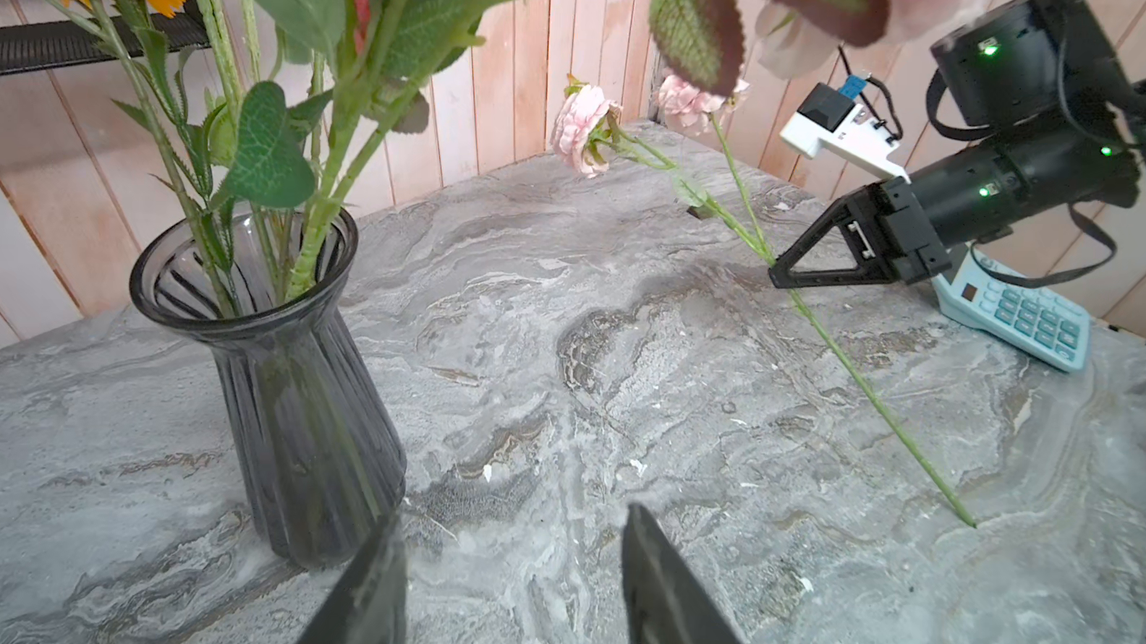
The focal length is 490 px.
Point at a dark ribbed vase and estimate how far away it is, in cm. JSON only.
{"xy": [320, 453], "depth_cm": 27.0}
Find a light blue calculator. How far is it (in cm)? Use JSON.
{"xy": [1040, 321], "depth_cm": 47.7}
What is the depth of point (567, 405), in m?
0.419
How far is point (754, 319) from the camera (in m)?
0.499
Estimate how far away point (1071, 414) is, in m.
0.419
